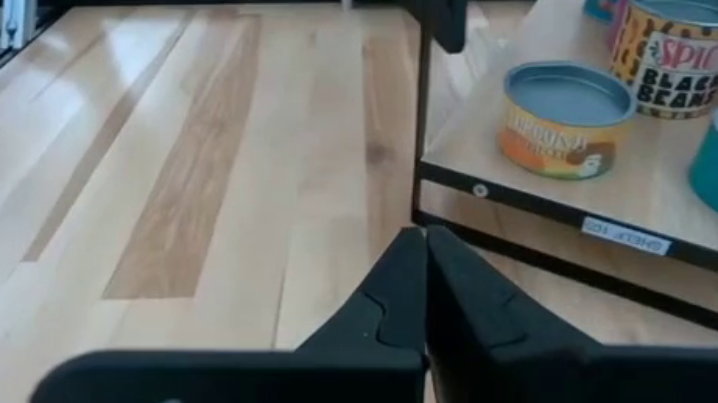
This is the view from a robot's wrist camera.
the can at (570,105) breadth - 2.3 in
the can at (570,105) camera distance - 10.4 in
